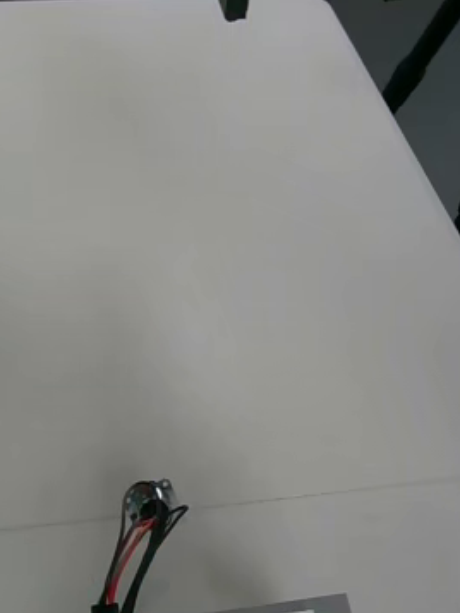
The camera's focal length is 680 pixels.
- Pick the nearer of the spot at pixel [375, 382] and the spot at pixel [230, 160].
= spot at pixel [375, 382]
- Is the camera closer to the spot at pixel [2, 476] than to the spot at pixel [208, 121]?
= yes
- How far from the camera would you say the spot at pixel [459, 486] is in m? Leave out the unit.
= 0.518
